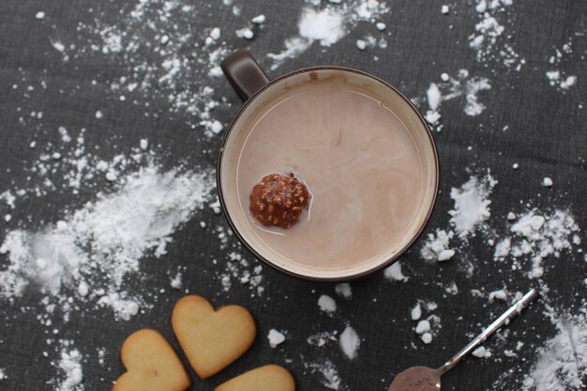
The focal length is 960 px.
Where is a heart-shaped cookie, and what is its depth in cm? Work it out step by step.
Pixel: (212, 333)
Edges: (172, 316), (248, 348)
Apparent size = √((248 - 172)² + (348 - 316)²) = 82 px
Real size ≈ 4.2 cm
Distance from the camera = focal length · real size / apparent size = 960 · 4.2 / 82 = 49.2 cm
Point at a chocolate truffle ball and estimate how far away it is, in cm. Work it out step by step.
Pixel: (278, 200)
Edges: (250, 210), (308, 189)
Apparent size = √((308 - 250)² + (210 - 189)²) = 62 px
Real size ≈ 2.8 cm
Distance from the camera = focal length · real size / apparent size = 960 · 2.8 / 62 = 43.4 cm
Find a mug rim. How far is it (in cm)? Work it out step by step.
Pixel: (315, 278)
Edges: (219, 148), (431, 212)
Apparent size = √((431 - 219)² + (212 - 148)²) = 221 px
Real size ≈ 10.0 cm
Distance from the camera = focal length · real size / apparent size = 960 · 10.0 / 221 = 43.4 cm
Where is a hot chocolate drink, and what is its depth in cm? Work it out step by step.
Pixel: (334, 175)
Edges: (287, 95), (381, 254)
Apparent size = √((381 - 287)² + (254 - 95)²) = 185 px
Real size ≈ 8.7 cm
Distance from the camera = focal length · real size / apparent size = 960 · 8.7 / 185 = 45.1 cm
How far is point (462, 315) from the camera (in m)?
0.489
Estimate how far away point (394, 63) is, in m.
0.504
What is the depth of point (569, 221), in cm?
49.2
